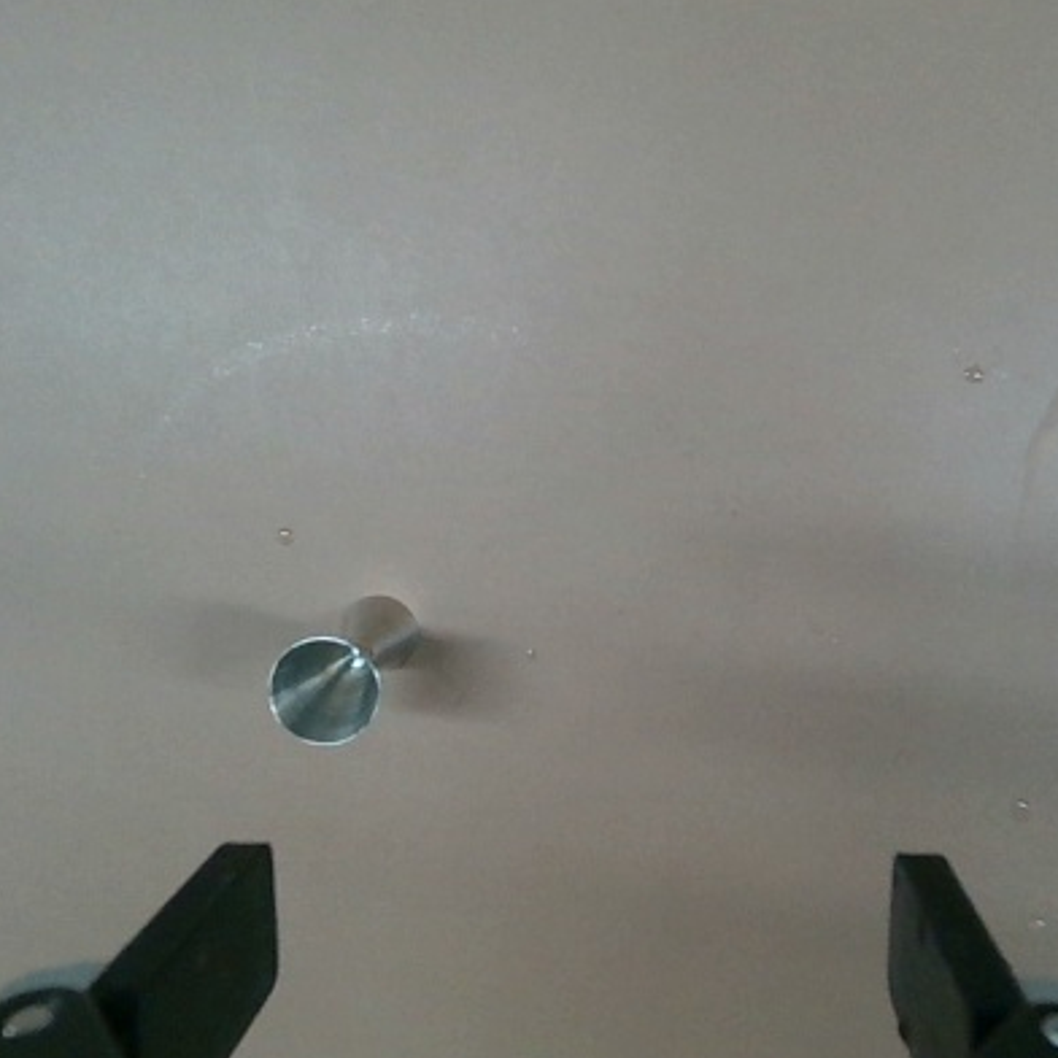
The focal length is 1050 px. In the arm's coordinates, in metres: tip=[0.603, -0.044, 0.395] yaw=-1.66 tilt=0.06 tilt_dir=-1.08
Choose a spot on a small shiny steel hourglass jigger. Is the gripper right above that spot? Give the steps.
Small shiny steel hourglass jigger: pixel (325, 684)
Where the gripper would land: (593, 582)
Gap right in the picture ≈ -0.118 m
Gap up in the picture ≈ -0.030 m
Picture right, in the arm's axes = (cos(yaw), sin(yaw)) = (cos(-1.66), sin(-1.66)) = (-0.089, -0.996)
Picture up, in the arm's axes = (-sin(yaw), cos(yaw)) = (0.996, -0.089)
Move = gap right × picture right + gap up × picture up = -0.118 × (-0.089, -0.996) + (-0.030) × (0.996, -0.089) = (-0.019, 0.120) m
New position = tip + move = (0.603, -0.044) + (-0.019, 0.120) = (0.584, 0.076) m
Distance to move = √((-0.019)² + 0.120²) = 0.121 m
Lined up (within 0.02 m)? 0.121 ≥ 0.02, so no
